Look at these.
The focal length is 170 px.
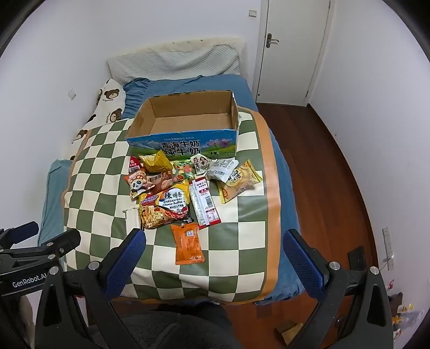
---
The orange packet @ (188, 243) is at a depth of 297 mm.
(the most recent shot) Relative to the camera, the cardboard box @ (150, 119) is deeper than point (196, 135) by 132 mm.
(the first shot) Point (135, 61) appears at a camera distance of 1292 mm.
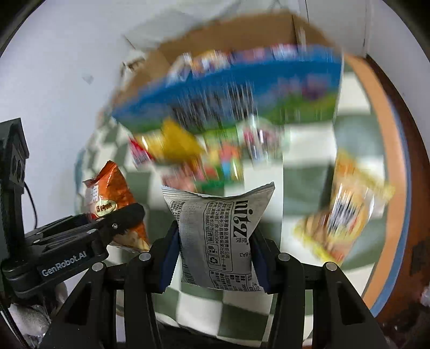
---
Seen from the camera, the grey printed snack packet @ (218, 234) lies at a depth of 99 mm.
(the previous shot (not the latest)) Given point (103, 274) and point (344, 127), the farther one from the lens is point (344, 127).
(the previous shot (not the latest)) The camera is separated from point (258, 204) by 337 mm.
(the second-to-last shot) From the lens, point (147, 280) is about 277 mm away.
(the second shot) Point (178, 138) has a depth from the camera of 245 mm.
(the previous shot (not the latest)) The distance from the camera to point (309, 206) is 1225 mm.
